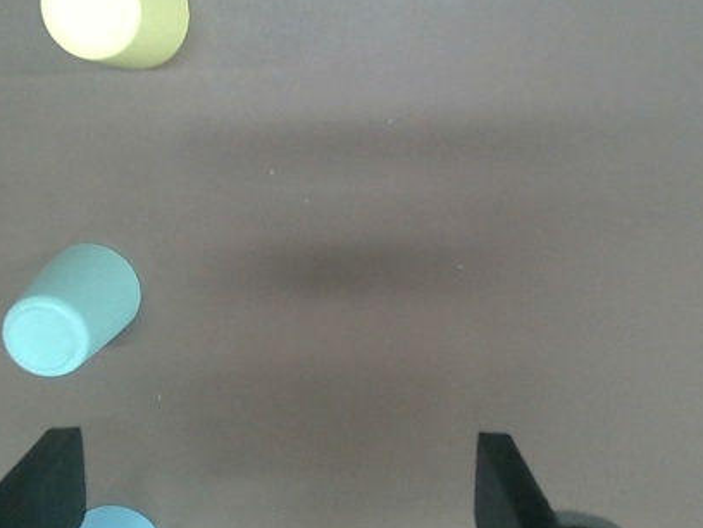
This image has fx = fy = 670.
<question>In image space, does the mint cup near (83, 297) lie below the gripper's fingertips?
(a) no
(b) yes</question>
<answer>a</answer>
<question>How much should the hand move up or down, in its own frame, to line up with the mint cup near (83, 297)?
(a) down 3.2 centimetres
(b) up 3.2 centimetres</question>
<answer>a</answer>
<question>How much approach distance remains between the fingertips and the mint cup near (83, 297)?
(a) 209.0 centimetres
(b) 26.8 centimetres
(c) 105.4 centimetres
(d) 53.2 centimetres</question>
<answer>b</answer>
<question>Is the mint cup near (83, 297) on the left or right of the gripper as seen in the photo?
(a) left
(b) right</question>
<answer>a</answer>
